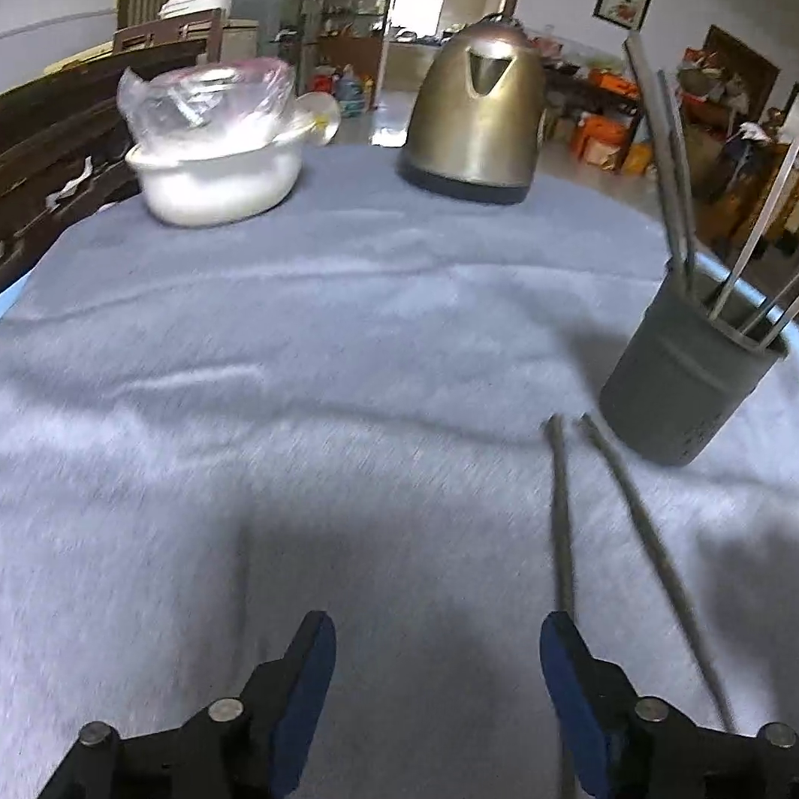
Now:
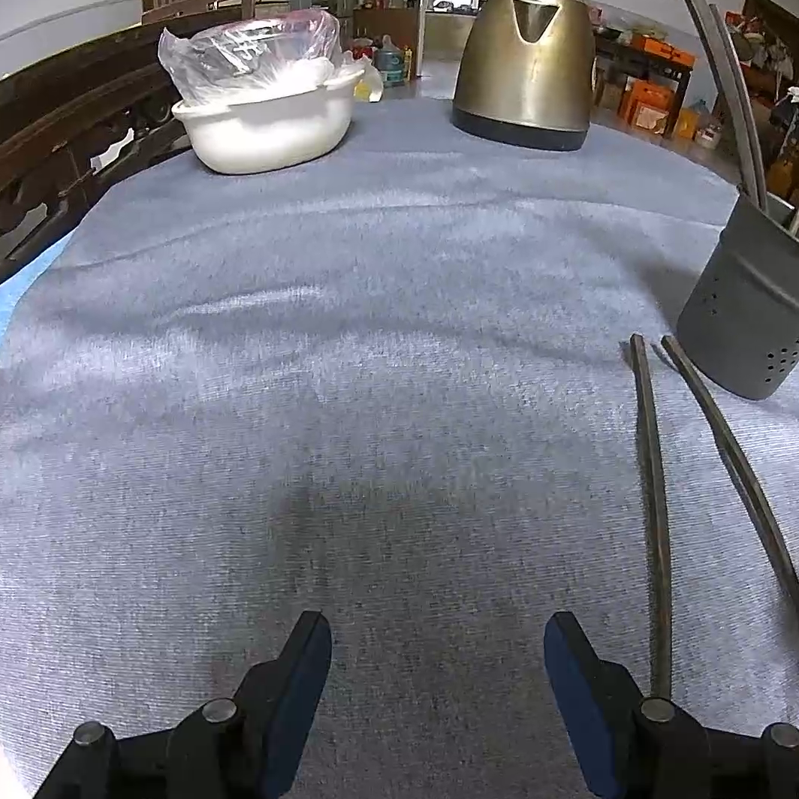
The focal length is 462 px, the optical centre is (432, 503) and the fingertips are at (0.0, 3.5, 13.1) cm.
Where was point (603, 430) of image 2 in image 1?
[519, 512]
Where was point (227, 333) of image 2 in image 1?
[169, 413]
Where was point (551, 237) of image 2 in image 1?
[483, 307]
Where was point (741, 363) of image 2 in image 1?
[660, 436]
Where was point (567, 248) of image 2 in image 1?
[497, 319]
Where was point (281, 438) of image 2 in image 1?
[222, 523]
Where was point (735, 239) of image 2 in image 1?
[658, 321]
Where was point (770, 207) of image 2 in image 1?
[698, 283]
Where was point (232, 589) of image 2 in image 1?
[183, 664]
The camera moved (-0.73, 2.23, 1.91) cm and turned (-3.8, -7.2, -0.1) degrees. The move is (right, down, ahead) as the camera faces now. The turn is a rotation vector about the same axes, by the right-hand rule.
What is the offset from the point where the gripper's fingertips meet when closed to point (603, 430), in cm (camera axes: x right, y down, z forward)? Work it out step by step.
In image 1: (519, 512)
Lens distortion: too large to triangulate
Depth ≈ 19.2 cm
Right of the camera ≈ 7.5 cm
Down from the camera ≈ -3.2 cm
From the fingertips = (right, down, depth) - fingertips = (7.5, -3.2, 19.2) - (0.0, 3.5, 13.1) = (7.5, -6.7, 6.1) cm
If I closed now, would that point be between the fingertips? no
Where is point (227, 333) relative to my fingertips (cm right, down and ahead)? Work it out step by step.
In image 1: (169, 413)
Lens distortion: too large to triangulate
Depth ≈ 20.6 cm
Right of the camera ≈ -10.4 cm
Down from the camera ≈ -8.6 cm
From the fingertips = (right, down, depth) - fingertips = (-10.4, -8.6, 20.6) - (0.0, 3.5, 13.1) = (-10.4, -12.1, 7.5) cm
If I closed now, would that point be between the fingertips? no
